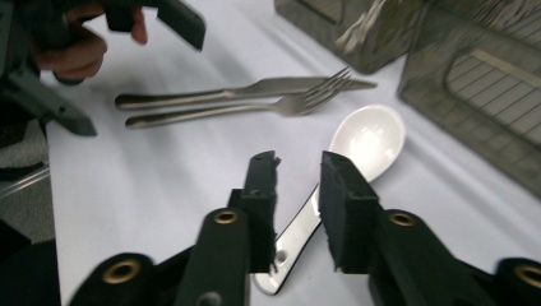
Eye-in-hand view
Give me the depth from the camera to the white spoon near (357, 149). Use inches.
around 7.3 inches
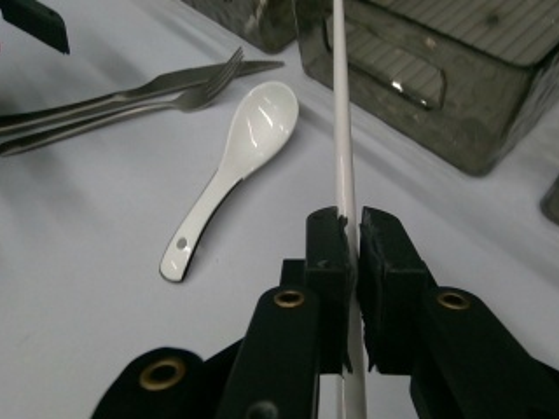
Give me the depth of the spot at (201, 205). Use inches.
around 8.5 inches
